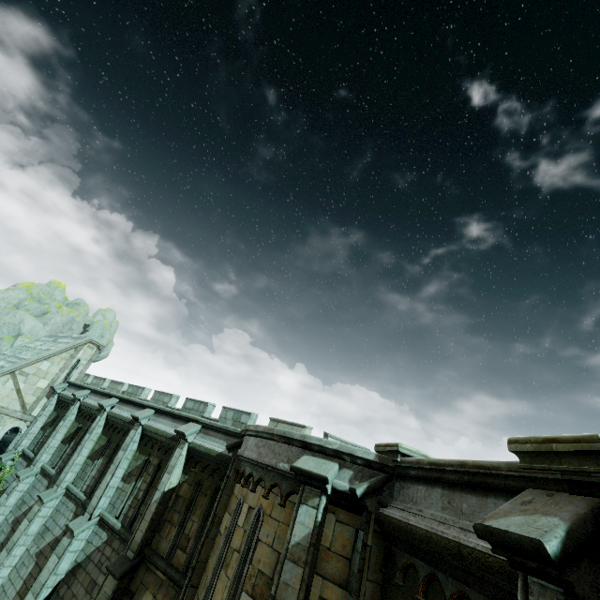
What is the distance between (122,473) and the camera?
44.1 ft

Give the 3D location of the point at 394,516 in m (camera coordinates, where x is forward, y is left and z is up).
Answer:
(5.03, -1.58, -3.62)

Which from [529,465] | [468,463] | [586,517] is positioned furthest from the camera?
[468,463]

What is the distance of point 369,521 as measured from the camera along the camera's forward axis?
544cm

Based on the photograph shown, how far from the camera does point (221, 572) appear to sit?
265 inches

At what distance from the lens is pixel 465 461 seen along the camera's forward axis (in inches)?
161

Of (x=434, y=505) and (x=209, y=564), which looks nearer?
(x=434, y=505)

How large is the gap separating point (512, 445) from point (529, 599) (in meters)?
1.31

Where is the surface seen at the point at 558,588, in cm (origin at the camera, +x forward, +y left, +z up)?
(246, -211, -236)

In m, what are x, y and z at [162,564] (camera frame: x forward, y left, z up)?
(9.92, 4.54, -8.76)

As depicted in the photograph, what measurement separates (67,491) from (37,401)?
9.00 meters

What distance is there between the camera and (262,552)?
6211mm

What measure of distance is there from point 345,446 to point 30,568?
633 inches

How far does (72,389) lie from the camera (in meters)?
20.5

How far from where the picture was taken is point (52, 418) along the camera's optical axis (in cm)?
1967

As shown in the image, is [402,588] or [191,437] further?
[191,437]

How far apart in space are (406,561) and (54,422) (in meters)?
23.1

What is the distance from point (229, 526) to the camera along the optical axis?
7.39 metres

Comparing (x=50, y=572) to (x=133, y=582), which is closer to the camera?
(x=133, y=582)

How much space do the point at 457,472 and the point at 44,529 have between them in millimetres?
18625

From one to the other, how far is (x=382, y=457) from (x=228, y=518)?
4.82 m

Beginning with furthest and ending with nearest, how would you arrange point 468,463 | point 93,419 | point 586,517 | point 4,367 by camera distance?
1. point 4,367
2. point 93,419
3. point 468,463
4. point 586,517

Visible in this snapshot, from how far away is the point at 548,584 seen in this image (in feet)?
8.28
